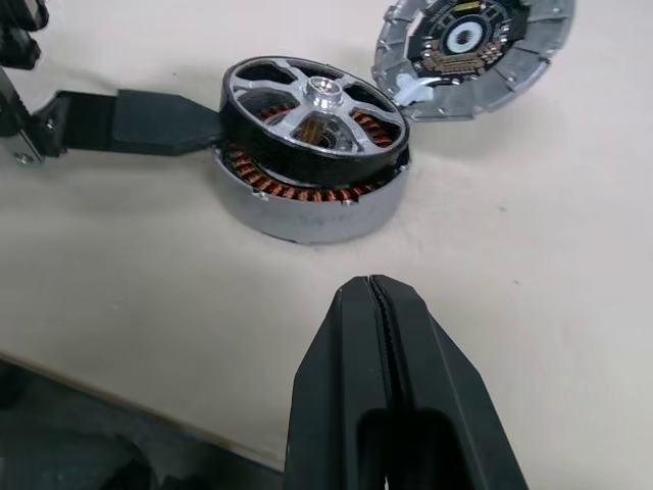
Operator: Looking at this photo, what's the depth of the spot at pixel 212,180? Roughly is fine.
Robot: About 20 cm.
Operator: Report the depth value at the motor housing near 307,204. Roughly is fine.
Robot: About 16 cm.
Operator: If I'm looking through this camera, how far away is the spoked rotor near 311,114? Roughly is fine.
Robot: About 18 cm.
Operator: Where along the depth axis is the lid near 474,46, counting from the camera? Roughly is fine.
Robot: About 18 cm.
